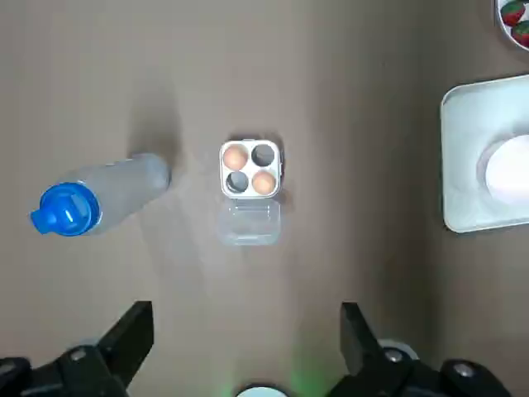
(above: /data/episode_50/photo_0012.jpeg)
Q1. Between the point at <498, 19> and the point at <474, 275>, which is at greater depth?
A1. The point at <474, 275>.

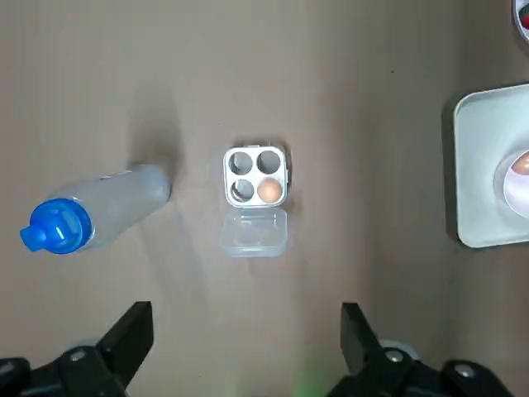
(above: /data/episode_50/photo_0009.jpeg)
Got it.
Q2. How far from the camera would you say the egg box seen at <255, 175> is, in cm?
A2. 54.4cm.

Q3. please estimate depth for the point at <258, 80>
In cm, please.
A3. 53.5cm.

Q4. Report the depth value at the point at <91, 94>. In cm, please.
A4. 55.4cm.

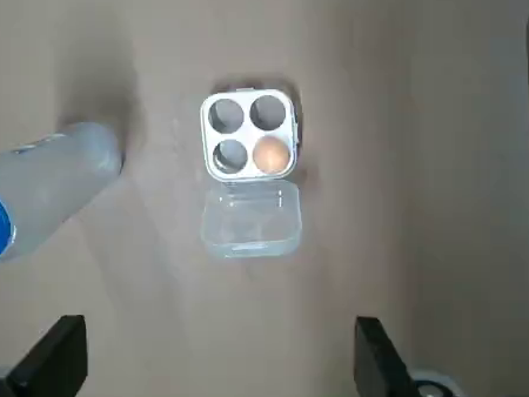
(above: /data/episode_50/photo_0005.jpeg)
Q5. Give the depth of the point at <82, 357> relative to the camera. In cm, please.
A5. 14.5cm.

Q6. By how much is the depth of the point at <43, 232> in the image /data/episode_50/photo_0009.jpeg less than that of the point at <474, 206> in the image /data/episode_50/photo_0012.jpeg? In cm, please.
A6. 25.9cm.

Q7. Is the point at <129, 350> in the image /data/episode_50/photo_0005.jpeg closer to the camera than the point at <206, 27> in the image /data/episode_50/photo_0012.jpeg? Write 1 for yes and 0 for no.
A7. 0

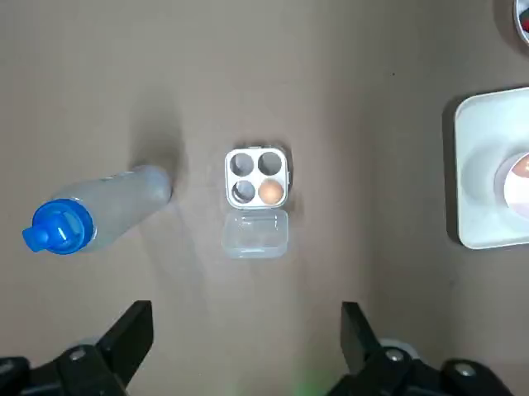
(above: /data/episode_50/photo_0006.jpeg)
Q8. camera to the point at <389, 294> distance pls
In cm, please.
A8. 60.7cm.

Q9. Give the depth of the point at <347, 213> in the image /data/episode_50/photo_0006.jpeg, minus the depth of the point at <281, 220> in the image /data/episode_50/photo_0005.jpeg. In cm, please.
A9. 9.1cm.

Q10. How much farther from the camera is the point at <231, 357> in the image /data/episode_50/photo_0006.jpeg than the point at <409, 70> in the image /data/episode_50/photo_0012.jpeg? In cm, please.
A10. 10.7cm.

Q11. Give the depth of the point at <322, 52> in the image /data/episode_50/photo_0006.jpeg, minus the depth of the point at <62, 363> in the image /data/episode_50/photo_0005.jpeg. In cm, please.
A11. 39.8cm.

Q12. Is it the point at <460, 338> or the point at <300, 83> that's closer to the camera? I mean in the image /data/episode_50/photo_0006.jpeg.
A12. The point at <300, 83>.

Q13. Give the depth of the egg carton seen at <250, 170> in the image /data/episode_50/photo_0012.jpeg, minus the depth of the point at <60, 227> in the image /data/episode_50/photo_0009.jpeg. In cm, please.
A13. 22.2cm.

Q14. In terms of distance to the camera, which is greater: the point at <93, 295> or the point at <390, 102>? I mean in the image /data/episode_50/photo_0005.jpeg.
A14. The point at <93, 295>.

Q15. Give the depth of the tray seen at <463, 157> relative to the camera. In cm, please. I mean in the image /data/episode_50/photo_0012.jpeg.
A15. 58.0cm.

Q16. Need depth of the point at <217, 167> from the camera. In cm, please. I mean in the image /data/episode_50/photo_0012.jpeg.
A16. 59.4cm.

